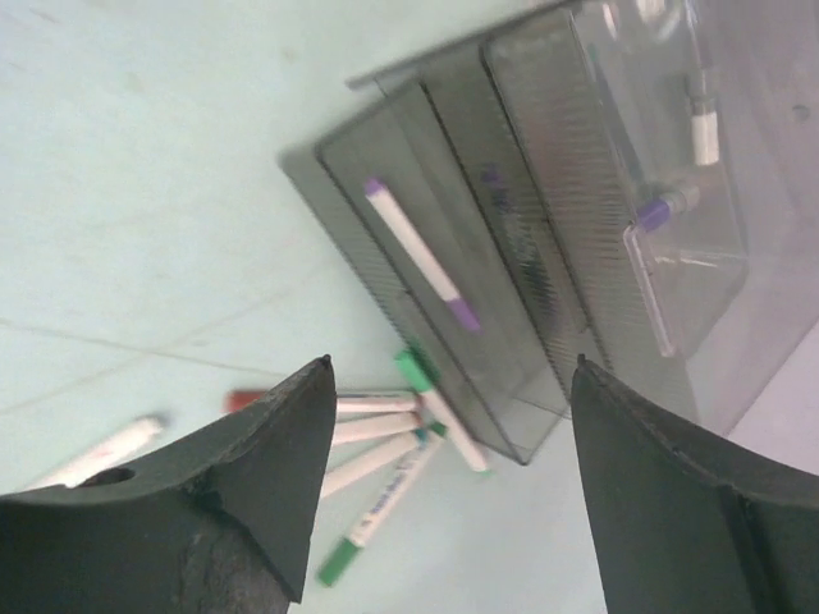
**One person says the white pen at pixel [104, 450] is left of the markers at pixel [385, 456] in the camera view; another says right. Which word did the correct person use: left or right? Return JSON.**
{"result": "left"}

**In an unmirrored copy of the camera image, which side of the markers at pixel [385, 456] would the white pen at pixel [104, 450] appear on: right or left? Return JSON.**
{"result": "left"}

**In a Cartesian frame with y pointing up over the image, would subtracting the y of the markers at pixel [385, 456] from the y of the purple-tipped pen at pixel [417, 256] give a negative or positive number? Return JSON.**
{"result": "positive"}

